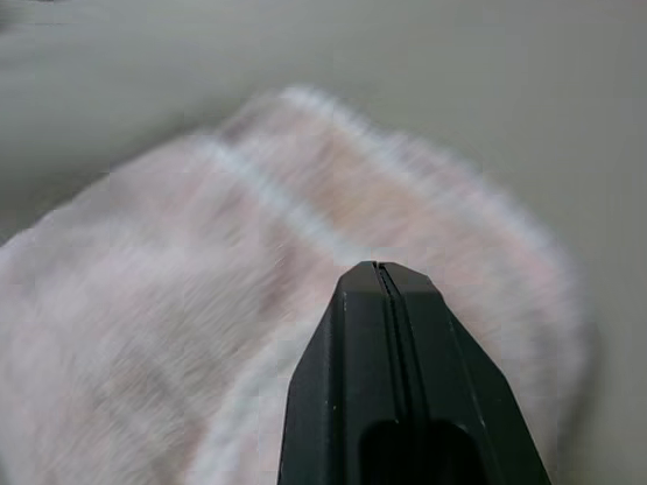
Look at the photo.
point x=323, y=405 depth from viewpoint (cm) = 6
camera depth of point x=353, y=224 (cm) = 13
point x=136, y=208 z-depth (cm) = 13
